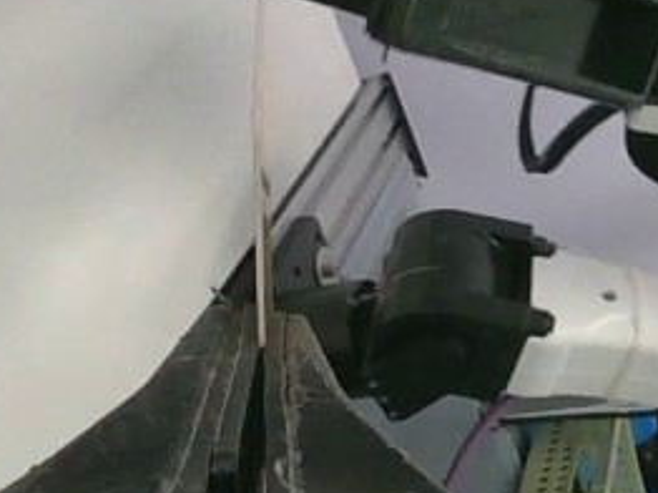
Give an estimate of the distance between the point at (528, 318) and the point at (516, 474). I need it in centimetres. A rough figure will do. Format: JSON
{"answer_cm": 48}

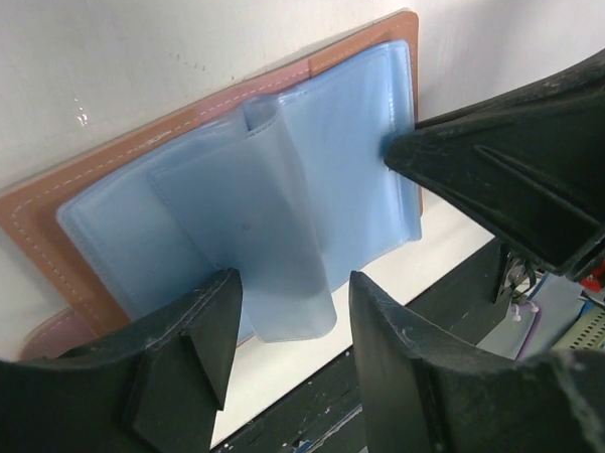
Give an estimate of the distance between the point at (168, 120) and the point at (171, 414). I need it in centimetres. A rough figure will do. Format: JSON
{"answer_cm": 8}

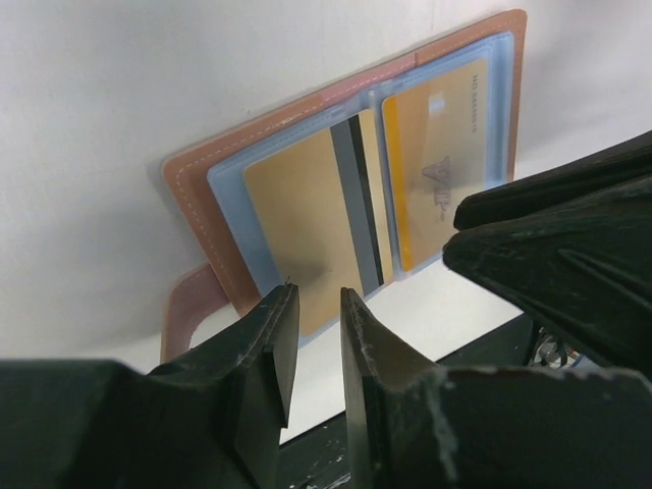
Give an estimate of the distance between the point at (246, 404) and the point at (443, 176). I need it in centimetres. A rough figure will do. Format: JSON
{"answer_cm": 14}

